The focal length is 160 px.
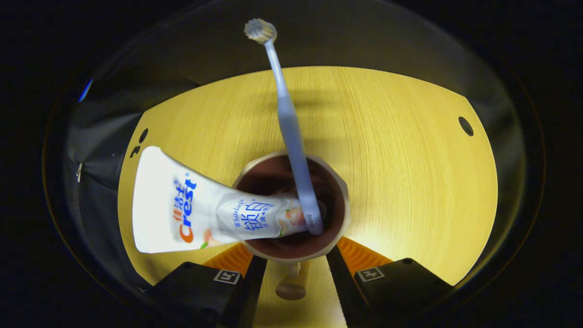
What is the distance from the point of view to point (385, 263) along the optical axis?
64 mm

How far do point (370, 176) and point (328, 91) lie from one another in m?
0.156

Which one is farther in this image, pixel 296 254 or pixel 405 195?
pixel 405 195

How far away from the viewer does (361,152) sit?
0.575ft

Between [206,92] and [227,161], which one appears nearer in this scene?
[227,161]

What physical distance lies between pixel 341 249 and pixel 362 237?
0.211ft

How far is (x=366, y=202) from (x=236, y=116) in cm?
23.2

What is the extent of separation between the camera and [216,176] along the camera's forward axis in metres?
0.198

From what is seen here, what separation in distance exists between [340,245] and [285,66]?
0.333 meters

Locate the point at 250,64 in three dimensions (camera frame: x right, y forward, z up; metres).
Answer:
(-0.080, 0.236, 0.223)

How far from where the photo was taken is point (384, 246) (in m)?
0.135

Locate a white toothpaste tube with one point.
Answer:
(176, 206)

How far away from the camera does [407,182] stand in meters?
0.153

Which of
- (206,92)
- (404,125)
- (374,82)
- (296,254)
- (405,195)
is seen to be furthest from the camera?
(206,92)

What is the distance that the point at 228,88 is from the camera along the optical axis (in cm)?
25.7

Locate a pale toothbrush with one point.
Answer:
(285, 115)

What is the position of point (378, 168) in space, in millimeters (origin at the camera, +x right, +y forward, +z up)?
(105, 166, -5)

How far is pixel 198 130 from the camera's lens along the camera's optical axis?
23.3cm

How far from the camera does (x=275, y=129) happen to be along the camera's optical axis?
0.681 feet

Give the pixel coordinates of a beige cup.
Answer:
(343, 201)
